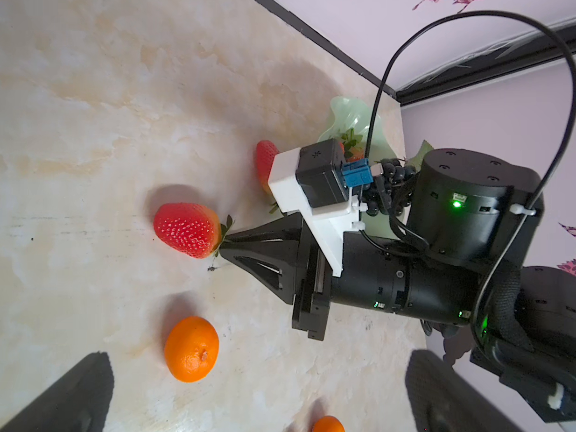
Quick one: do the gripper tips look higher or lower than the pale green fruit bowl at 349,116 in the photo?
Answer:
lower
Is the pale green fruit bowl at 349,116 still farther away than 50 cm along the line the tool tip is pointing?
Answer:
no
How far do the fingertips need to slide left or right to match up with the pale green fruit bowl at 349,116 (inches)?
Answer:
right: 5.1 in
